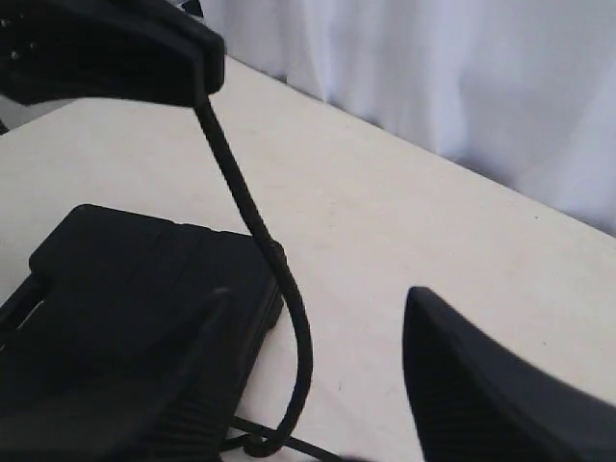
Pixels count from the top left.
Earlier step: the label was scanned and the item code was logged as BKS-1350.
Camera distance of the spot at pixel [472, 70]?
About 50.8 cm.
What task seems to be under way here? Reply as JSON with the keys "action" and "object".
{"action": "handling", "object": "black cable"}
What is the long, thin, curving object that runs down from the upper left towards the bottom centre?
A cable or cord
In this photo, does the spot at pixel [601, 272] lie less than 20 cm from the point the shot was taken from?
No.
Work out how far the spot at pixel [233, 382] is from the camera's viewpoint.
Looks like 11.4 cm.
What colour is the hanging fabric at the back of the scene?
White or pale grey
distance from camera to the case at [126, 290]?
Maybe 38.9 cm.
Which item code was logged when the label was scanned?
BKS-1350
